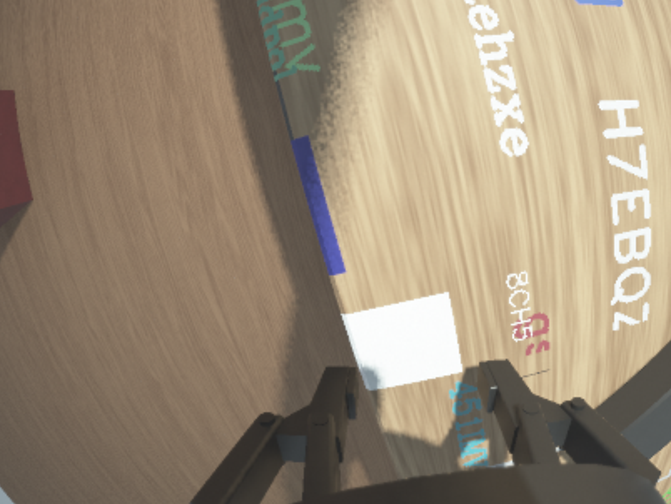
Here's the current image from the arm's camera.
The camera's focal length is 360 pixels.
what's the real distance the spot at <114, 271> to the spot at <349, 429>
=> 906 mm
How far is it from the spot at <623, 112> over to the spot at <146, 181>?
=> 1062 mm
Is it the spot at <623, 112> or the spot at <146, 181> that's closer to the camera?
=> the spot at <623, 112>
